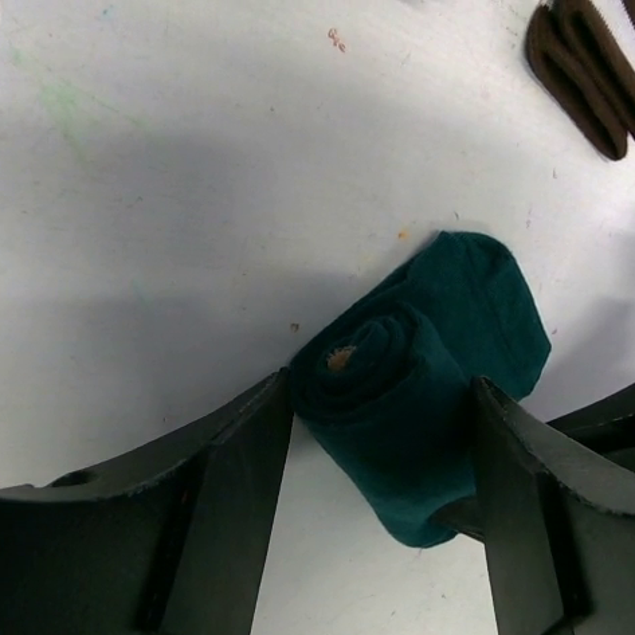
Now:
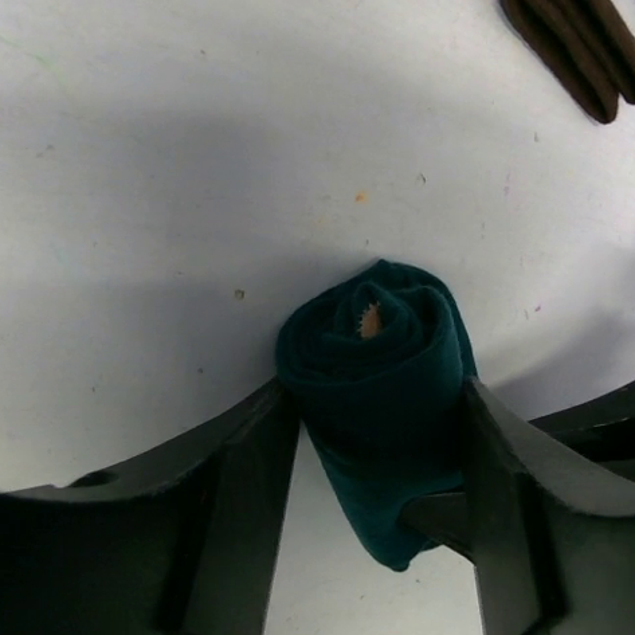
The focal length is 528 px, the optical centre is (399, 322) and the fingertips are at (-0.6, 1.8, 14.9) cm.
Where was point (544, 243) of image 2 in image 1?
[561, 271]
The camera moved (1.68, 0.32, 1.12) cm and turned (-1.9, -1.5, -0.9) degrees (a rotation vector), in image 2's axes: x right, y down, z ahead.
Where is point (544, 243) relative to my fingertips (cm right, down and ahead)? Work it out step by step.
In image 1: (561, 271)
Lens distortion: small
Without the rotation = (561, 271) rotated by (1.9, 1.5, 0.9) degrees = (578, 255)
Parallax in x = 578 - 544 = 34 px
Pixels from centre = 578 - 399 = 179 px
Depth = (focal length × move right - pixels from centre × move ahead) / parallax = (528 × 1.68 - 179 × 1.12) / 34 = (887.04 - 200.48) / 34 = 686.56 / 34 = 20.2 cm
Right of the camera = (x - centre x) × depth / focal length = (544 - 399) × 20.2 / 528 = 5.5 cm
Down from the camera = (y - centre y) × depth / focal length = (243 - 322) × 20.2 / 528 = -3.0 cm
Offset = (right, down, depth) - fingertips = (5.5, -3.0, 20.2) - (-0.6, 1.8, 14.9) = (6.1, -4.8, 5.3) cm
Between the fingers? no
